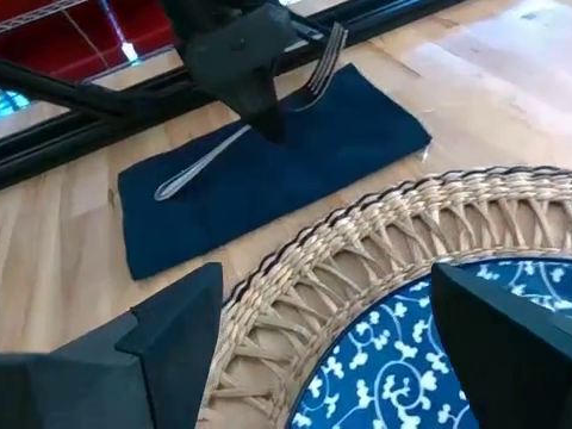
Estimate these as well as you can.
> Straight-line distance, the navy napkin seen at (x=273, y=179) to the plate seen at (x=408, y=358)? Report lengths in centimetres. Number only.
16.8
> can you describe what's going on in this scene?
a dark gripper is holding a metal fork over a folded navy napkin on a light wooden table. next to it, a blue and white patterned plate sits on a round woven placemat, and the dark jaws of another gripper show at the bottom of the view.
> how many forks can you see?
there is one fork.
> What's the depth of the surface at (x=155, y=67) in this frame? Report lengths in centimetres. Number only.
48.8
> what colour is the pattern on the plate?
white
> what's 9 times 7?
63
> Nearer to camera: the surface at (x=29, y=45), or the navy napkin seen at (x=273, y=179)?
navy napkin seen at (x=273, y=179)
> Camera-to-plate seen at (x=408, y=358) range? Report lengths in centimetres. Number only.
17.6
